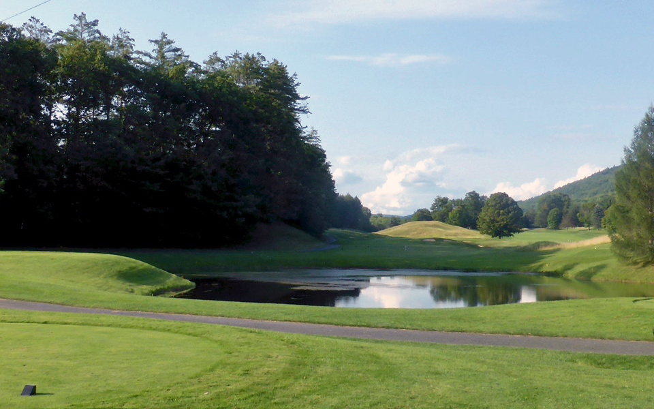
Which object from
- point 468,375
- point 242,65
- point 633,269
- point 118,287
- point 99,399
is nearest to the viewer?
point 99,399

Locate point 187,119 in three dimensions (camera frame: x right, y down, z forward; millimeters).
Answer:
(-12788, -7747, 53625)

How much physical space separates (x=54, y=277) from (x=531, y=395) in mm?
22866

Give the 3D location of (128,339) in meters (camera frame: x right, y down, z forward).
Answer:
(-3.40, 2.31, 10.04)

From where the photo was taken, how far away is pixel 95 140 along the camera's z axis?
149 feet

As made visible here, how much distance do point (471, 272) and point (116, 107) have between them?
32956 millimetres

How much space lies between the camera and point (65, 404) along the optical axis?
587cm

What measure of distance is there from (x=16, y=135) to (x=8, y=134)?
1.00 metres

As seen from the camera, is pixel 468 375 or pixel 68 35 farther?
pixel 68 35

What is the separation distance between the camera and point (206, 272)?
123 feet

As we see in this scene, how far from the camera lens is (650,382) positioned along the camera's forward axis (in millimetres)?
9469

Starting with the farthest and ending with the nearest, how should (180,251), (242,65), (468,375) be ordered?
(242,65)
(180,251)
(468,375)

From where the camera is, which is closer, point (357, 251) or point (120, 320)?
point (120, 320)

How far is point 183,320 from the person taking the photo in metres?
15.3

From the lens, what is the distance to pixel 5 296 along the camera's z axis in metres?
19.0

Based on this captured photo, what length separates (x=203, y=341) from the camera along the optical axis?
413 inches

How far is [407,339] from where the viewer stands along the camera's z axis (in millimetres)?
13648

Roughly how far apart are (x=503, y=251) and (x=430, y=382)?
48038 millimetres

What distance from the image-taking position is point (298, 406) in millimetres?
6668

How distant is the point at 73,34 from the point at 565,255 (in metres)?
49.3

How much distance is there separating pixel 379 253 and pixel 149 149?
878 inches

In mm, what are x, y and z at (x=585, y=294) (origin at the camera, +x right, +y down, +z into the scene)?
(12902, 4505, 29297)

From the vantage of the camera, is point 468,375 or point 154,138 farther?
point 154,138
